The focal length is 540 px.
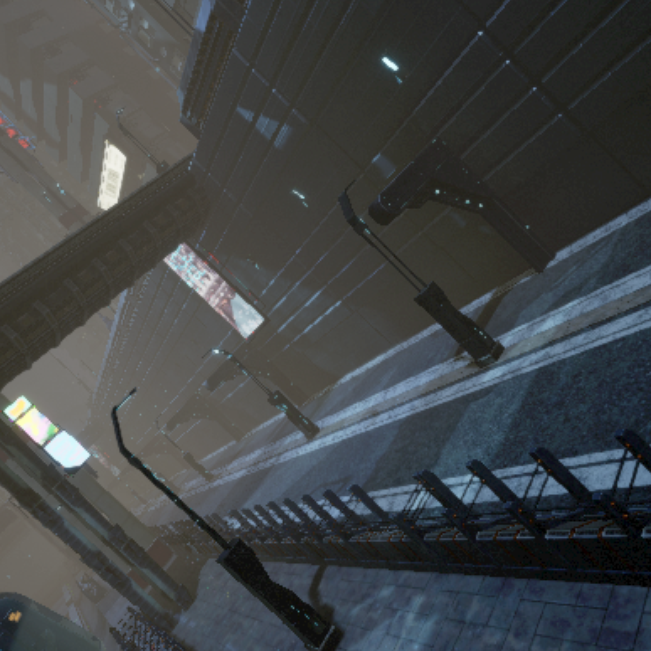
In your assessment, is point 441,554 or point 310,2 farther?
point 310,2

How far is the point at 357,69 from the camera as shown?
16.0m

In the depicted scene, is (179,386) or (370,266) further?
(179,386)

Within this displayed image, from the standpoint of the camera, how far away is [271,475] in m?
23.4

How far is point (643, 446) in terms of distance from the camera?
230 inches

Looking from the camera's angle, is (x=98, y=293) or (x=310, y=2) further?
(x=98, y=293)

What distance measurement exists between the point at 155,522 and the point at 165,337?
53.9 ft

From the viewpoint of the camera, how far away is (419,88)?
15.3 metres

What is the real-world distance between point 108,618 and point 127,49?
4701cm

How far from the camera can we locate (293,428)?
27699 mm

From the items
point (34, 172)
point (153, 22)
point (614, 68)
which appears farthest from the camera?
point (34, 172)

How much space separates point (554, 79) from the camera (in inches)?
515

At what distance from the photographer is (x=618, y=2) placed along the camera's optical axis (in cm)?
1163

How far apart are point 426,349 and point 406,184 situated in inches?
272

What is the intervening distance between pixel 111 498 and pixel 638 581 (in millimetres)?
25732

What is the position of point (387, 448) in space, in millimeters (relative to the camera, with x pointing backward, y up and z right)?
(-14831, -3348, 1656)

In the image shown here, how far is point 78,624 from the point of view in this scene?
37.0m

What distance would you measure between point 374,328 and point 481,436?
506 inches

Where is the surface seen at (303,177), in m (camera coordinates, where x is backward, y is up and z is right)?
(-20.09, 5.55, -0.87)

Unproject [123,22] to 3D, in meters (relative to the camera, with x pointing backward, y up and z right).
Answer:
(-35.38, 20.36, -13.65)

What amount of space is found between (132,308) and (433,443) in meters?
31.2

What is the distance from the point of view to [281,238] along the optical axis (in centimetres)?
2332

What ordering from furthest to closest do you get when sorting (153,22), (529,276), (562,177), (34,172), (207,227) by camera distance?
(34,172) > (153,22) > (207,227) > (529,276) > (562,177)
